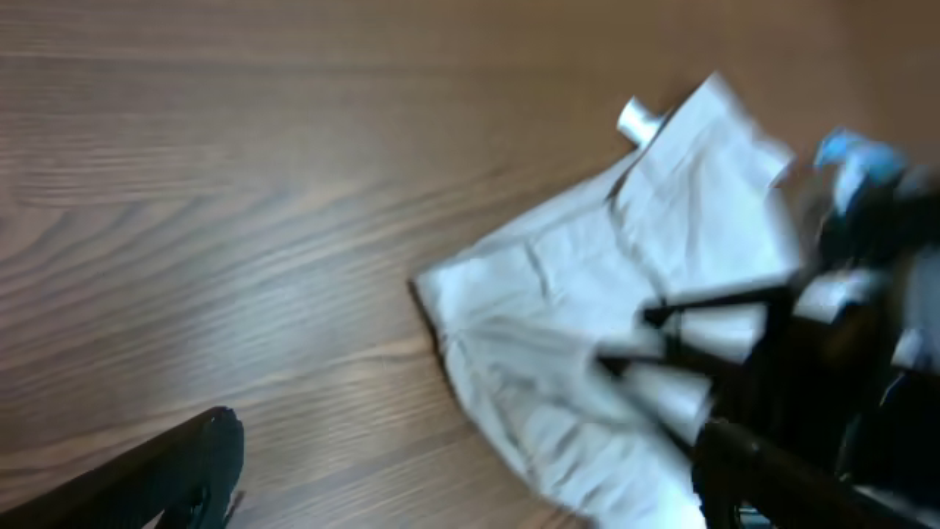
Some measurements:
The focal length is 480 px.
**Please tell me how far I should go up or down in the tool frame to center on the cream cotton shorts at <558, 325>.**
For the arm to point straight at the cream cotton shorts at <558, 325>, its up/down shift in the end effector's frame is 15.5cm down.

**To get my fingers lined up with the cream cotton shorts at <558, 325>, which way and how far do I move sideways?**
7.5cm to the right to line up with the cream cotton shorts at <558, 325>.

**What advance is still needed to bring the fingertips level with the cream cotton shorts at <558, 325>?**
I'd say 27.6cm.

